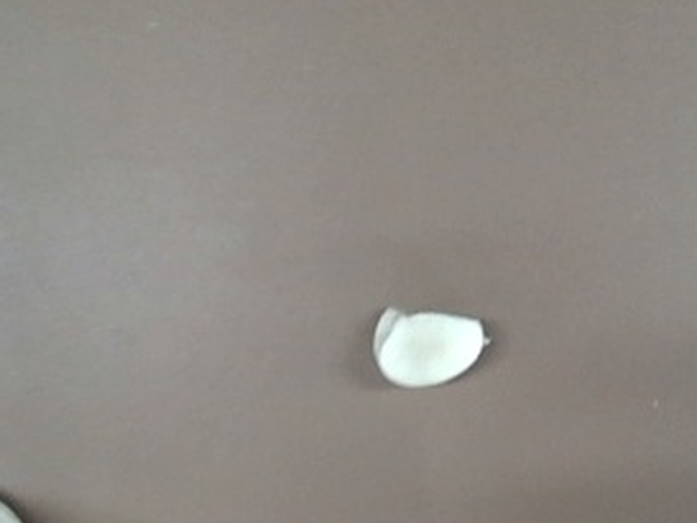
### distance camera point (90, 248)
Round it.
59 centimetres

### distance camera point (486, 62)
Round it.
59 centimetres

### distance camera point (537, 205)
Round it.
58 centimetres

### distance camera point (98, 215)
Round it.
59 centimetres

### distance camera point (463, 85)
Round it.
59 centimetres

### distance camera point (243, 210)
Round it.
59 centimetres

